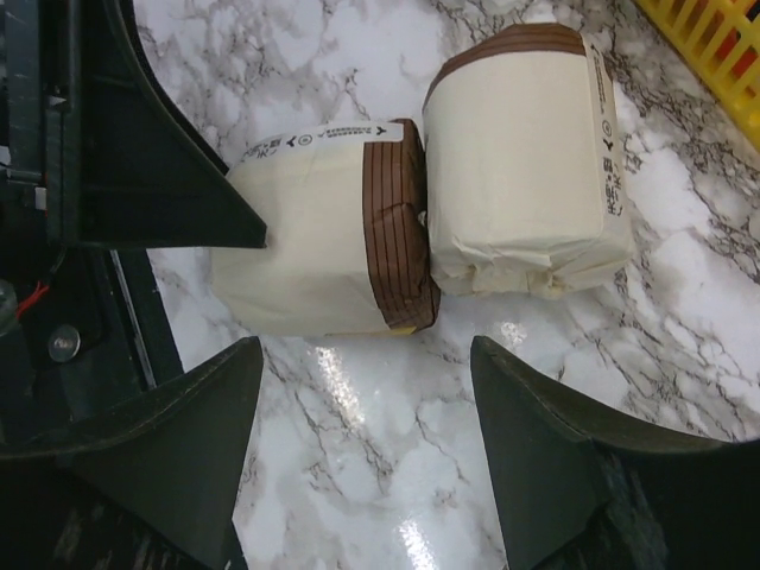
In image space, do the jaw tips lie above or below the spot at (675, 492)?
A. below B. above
B
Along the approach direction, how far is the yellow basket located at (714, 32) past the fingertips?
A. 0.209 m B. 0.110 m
A
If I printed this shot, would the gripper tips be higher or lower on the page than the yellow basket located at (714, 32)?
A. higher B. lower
B
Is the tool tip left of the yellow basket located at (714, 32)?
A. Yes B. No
A
